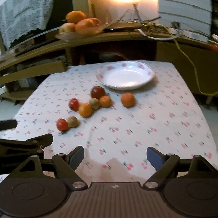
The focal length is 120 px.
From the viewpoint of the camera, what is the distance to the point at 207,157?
0.166m

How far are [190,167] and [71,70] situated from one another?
570 mm

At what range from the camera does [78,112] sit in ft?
1.046

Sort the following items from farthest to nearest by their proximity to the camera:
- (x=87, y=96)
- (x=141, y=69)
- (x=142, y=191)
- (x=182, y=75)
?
(x=182, y=75) > (x=141, y=69) > (x=87, y=96) > (x=142, y=191)

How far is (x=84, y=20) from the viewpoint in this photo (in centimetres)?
41.8

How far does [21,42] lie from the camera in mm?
679

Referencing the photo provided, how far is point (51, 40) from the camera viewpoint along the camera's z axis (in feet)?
2.156

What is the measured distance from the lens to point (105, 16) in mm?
666

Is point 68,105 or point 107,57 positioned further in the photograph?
point 107,57

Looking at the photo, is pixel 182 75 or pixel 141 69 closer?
pixel 141 69

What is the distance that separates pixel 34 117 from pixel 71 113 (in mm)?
130

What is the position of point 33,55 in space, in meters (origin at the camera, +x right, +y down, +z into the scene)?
(-0.383, -0.274, 0.499)

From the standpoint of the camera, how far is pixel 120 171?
0.623 feet

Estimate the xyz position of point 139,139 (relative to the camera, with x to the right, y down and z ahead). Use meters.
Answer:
(0.059, 0.060, 0.230)

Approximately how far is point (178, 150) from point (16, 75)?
2.943 ft

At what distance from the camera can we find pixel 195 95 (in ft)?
2.274

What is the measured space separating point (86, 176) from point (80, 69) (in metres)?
0.456

